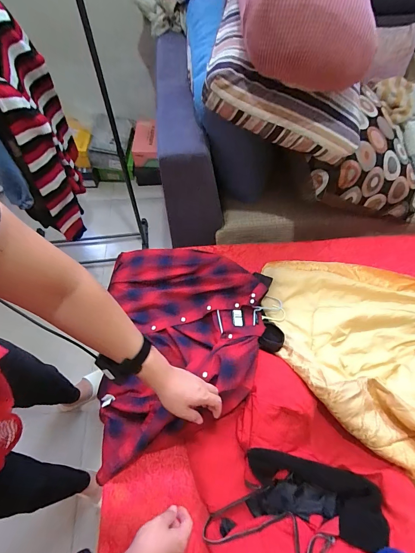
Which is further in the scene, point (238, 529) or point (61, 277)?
point (238, 529)

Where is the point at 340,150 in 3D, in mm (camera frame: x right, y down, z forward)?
(389, -365, 926)

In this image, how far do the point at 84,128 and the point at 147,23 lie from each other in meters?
0.658

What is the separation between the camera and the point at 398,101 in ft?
4.552

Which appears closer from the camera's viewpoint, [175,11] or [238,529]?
[238,529]

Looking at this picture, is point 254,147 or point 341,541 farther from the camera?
point 254,147

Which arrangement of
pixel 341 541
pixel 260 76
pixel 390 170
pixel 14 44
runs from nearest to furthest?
pixel 341 541 < pixel 260 76 < pixel 14 44 < pixel 390 170

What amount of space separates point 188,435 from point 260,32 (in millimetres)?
991

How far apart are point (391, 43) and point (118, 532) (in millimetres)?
2093

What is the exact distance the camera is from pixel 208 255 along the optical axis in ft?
3.369

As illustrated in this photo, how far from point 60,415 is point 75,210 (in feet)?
2.793

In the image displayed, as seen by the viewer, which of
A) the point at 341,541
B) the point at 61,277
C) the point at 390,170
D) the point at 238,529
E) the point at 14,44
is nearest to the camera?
the point at 61,277

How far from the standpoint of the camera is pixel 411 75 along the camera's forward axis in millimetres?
1578

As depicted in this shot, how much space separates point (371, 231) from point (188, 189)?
0.829m

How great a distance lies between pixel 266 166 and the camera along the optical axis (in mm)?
1178

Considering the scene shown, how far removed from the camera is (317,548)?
59.2 centimetres

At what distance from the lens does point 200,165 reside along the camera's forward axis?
3.279ft

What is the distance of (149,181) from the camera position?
75.30 inches

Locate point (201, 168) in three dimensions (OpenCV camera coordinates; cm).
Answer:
(-2.0, -34.7, 100.8)

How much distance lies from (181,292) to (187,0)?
1.147m

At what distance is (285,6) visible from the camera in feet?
2.273

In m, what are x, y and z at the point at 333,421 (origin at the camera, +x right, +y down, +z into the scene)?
(0.306, 0.354, 0.721)

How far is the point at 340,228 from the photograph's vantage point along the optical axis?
1.359 m
